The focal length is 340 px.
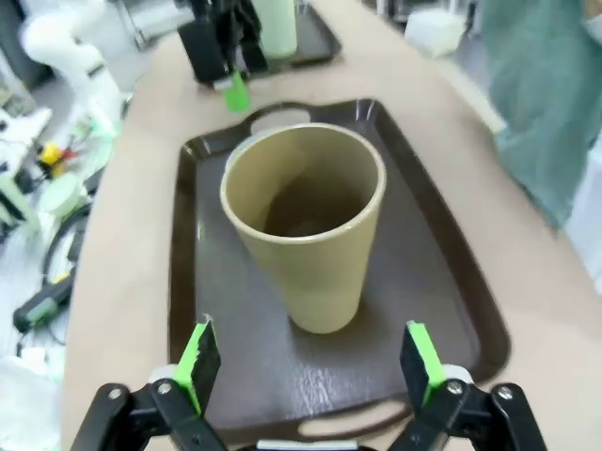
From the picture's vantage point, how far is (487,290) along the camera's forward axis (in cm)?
26.8

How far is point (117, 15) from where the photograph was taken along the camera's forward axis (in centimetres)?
308.8

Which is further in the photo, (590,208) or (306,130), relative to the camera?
(590,208)

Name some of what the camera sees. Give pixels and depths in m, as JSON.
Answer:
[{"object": "brown cup", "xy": [305, 221], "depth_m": 0.272}]

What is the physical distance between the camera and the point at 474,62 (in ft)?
7.182

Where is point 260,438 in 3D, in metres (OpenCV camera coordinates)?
(-0.036, 0.162, 0.235)

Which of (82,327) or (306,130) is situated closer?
(306,130)

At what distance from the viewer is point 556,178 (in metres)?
0.289

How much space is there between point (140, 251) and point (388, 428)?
32.9cm

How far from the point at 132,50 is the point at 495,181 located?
14.469 ft

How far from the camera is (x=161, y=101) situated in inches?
23.15

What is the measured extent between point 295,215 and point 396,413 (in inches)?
7.00

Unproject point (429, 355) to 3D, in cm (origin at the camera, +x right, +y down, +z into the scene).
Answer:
(4.1, 4.1, 10.4)

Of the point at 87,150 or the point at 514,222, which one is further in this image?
the point at 87,150

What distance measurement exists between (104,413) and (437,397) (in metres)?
0.093

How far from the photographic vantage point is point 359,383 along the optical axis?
0.848ft

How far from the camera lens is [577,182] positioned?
266 mm

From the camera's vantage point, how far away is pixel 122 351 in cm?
30.4
